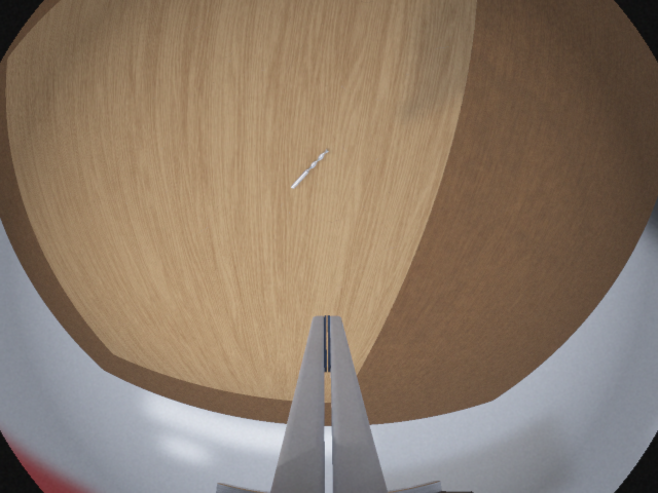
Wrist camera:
Estimate the camera's range to point (255,184).
1. 29.5cm
2. 20.6cm
3. 14.4cm
4. 42.2cm
1.

Estimate, in the real 3D scene, the distance from point (117,303) to point (284,222).
1. 98.6cm
2. 168.1cm
3. 57.9cm
3.

distance from point (255,184) to point (546,217)?
1. 333.9cm
2. 79.1cm
3. 162.5cm
3.

Find the depth of point (117,303).
1. 45.6cm
2. 26.8cm
1.

Point (546,217) — depth?
1. 215.5cm
2. 101.1cm
2.

